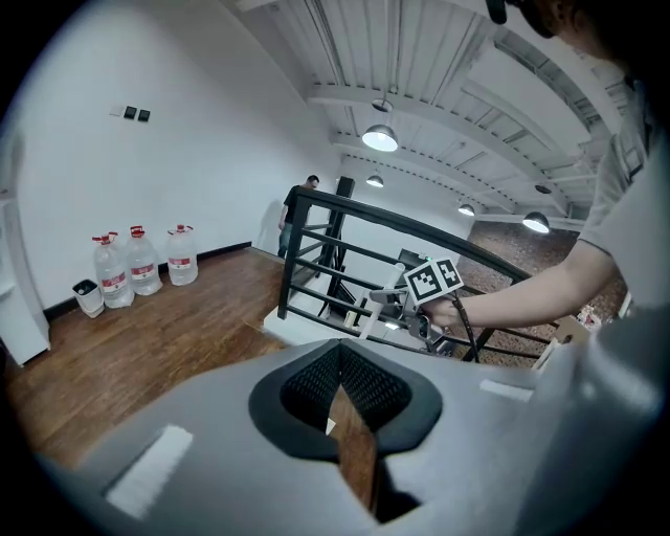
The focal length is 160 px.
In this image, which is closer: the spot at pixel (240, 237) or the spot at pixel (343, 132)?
the spot at pixel (240, 237)
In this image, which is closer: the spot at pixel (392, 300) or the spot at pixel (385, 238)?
the spot at pixel (392, 300)
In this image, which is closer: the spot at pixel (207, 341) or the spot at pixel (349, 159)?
the spot at pixel (207, 341)
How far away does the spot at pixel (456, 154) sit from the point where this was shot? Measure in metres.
about 2.53 m
